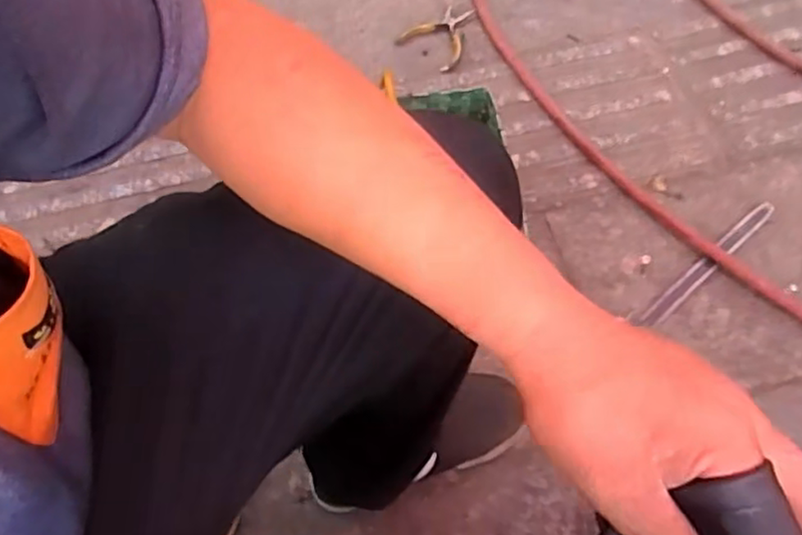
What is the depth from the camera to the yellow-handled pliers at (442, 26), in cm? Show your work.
Opposite edges: (395, 40), (464, 40)
Physical span across the view ≈ 12.2 cm
Span in pixels = 464 - 395 = 69 px
Focal length ≈ 640 px
Distance = focal length · physical span / span in pixels = 640 · 12.2 / 69 = 113.2 cm
